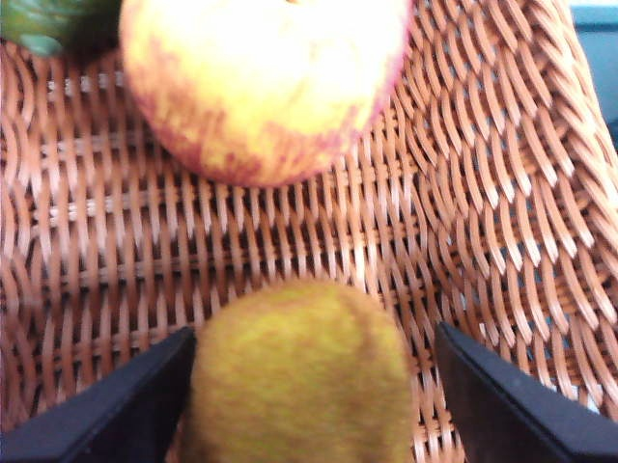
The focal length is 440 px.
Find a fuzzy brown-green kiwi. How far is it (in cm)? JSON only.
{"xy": [300, 377], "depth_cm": 9.0}
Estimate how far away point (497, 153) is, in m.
0.136
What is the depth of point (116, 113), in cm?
14.7
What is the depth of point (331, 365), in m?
0.092
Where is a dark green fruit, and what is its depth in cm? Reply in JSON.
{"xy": [48, 19], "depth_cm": 11.6}
